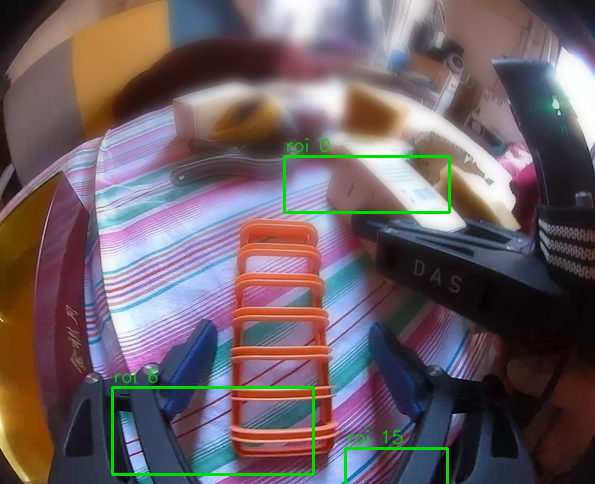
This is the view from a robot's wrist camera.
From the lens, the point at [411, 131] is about 0.27 meters away.
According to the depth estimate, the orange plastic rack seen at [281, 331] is 0.12 meters from the camera.
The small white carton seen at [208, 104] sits 0.19 meters from the camera.
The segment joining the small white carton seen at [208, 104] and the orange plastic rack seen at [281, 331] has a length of 0.23 meters.
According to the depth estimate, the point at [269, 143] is 0.19 meters from the camera.
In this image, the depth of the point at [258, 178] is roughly 0.19 meters.
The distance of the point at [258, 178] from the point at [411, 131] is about 0.25 meters.
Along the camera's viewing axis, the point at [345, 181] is 0.16 meters out.
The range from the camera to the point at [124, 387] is 0.06 meters.
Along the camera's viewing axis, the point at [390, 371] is 0.08 meters out.
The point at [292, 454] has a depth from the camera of 0.08 meters.
